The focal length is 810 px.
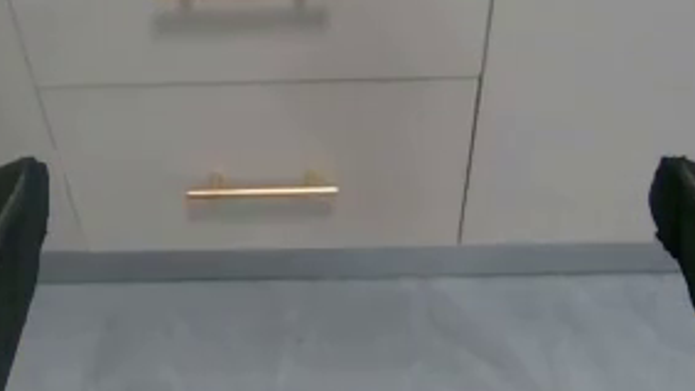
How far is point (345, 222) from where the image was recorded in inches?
33.67

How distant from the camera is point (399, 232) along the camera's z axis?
87.2 cm

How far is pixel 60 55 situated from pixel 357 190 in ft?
1.044

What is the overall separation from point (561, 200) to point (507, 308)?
13.0 cm

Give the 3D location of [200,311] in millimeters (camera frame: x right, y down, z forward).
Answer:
(-167, 128, 883)

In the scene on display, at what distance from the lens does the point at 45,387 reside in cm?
81.6

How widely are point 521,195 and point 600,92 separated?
0.468 ft

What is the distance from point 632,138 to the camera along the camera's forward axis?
0.796 m

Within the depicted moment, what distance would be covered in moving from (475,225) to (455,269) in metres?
0.070

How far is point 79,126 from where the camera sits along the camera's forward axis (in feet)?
2.437

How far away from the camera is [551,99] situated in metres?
0.756

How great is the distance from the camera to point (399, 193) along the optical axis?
2.723ft

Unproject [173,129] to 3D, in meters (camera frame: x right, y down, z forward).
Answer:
(-0.168, -0.063, 0.751)

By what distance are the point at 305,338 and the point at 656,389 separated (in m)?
0.357

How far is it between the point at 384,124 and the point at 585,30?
195mm

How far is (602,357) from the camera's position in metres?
0.838

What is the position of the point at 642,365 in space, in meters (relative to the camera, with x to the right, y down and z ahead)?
(0.297, 0.172, 0.831)

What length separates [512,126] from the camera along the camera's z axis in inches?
30.52
